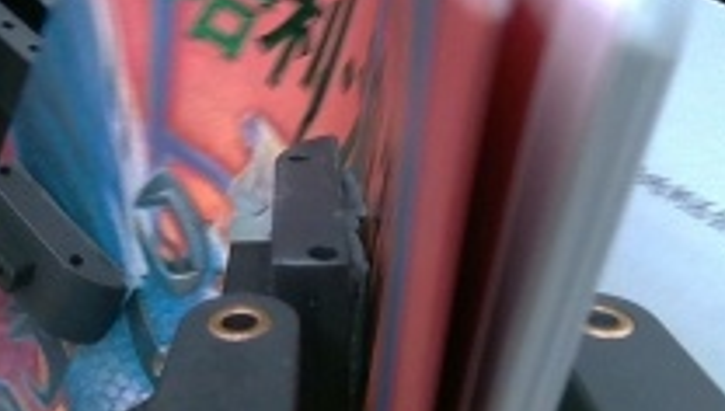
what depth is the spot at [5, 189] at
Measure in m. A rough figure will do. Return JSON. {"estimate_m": 0.16}
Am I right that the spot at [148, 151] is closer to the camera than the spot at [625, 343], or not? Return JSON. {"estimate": false}
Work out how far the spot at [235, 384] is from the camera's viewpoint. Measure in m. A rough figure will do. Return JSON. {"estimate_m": 0.06}
